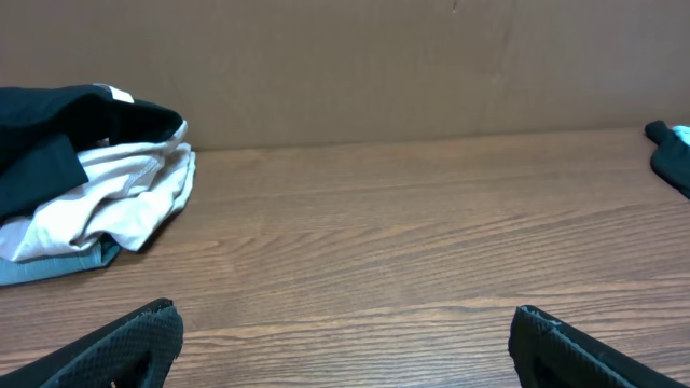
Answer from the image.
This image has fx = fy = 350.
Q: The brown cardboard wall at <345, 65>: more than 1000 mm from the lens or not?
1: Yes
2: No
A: 2
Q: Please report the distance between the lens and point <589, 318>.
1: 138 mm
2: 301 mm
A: 2
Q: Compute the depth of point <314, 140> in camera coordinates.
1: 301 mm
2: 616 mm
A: 2
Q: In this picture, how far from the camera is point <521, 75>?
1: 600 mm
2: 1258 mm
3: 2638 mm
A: 1
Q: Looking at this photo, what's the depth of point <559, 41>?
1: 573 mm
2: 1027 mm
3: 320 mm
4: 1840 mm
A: 1
